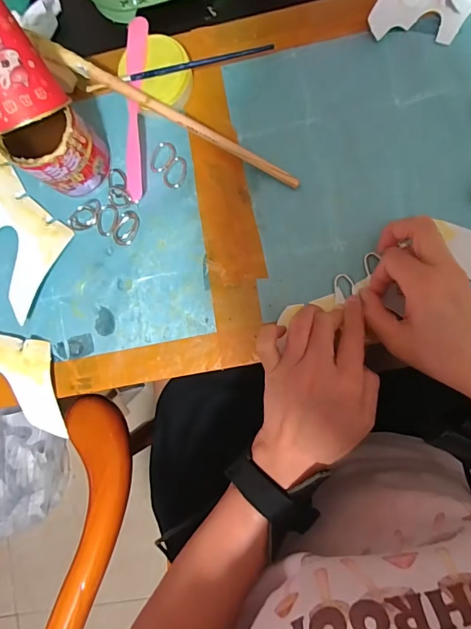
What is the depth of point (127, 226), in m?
0.365
